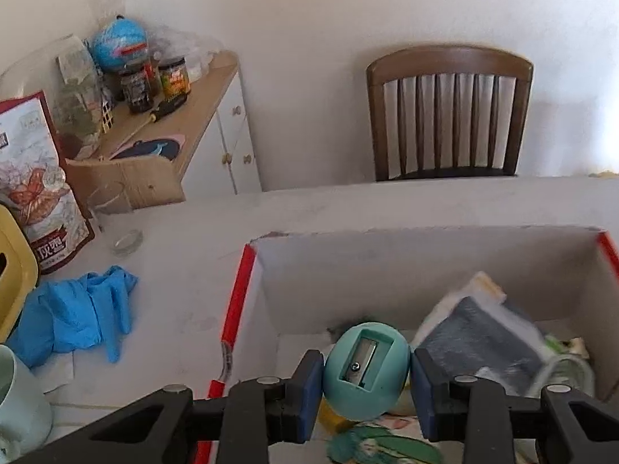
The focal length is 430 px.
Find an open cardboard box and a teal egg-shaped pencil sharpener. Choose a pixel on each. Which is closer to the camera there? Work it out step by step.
Open cardboard box: at (428, 249), depth ~ 31.8 cm
Teal egg-shaped pencil sharpener: at (365, 372), depth ~ 14.2 cm
Compare the depths: 14.2 < 31.8
Closer: teal egg-shaped pencil sharpener
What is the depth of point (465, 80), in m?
1.058
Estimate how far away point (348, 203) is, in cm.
52.4
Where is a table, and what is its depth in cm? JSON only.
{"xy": [485, 204], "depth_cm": 51.4}
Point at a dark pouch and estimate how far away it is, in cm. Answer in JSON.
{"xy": [485, 341], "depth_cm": 29.1}
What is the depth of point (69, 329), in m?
0.351
